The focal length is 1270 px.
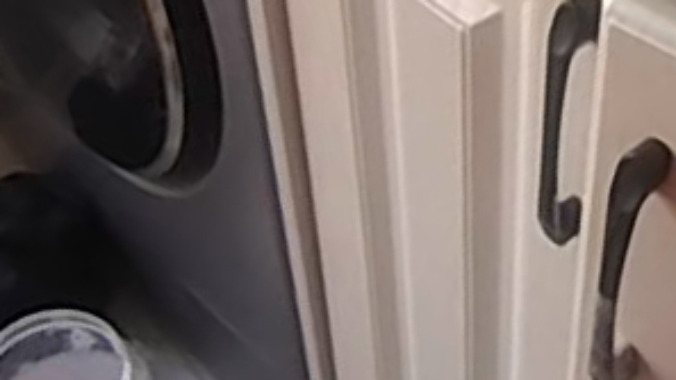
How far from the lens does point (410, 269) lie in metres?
0.742

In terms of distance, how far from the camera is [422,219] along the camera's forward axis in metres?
0.689

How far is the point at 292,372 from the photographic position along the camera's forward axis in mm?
995

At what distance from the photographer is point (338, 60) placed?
68.7 centimetres

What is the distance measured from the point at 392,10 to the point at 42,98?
80.0 cm

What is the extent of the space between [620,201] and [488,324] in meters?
0.273

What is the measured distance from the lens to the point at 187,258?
43.13 inches

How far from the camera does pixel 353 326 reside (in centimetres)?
86.5

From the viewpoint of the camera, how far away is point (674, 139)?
0.416 meters

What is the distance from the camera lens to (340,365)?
911 millimetres

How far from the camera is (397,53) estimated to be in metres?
0.625

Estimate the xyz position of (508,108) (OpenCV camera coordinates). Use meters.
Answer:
(0.077, -0.037, 0.571)

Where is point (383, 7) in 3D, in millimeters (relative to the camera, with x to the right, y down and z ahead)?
(22, -89, 618)

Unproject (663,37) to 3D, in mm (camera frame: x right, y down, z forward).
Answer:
(103, -48, 395)
